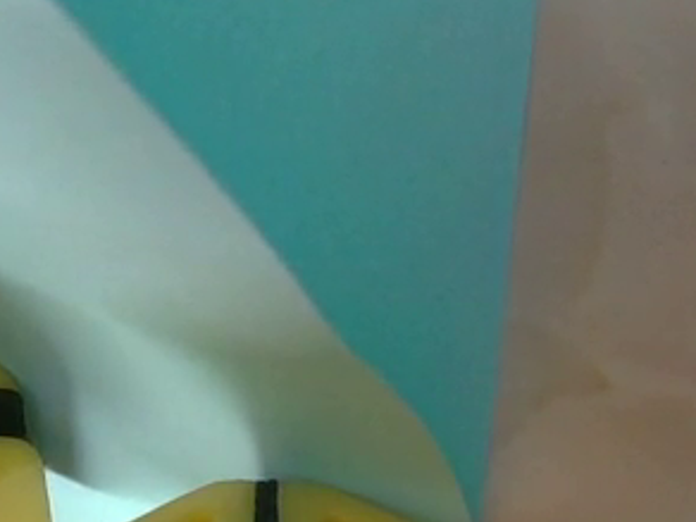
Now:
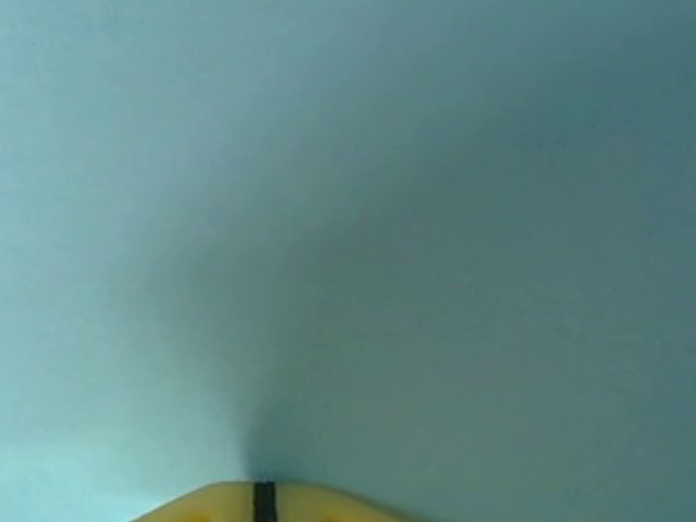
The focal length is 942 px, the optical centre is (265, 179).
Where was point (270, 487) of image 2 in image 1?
on the gripper
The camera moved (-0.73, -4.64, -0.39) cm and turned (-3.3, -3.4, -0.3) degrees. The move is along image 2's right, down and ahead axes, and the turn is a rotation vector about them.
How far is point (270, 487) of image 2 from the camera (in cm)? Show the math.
In image 1: it moves with the camera, so can't triangulate
Depth ≈ 8.8 cm
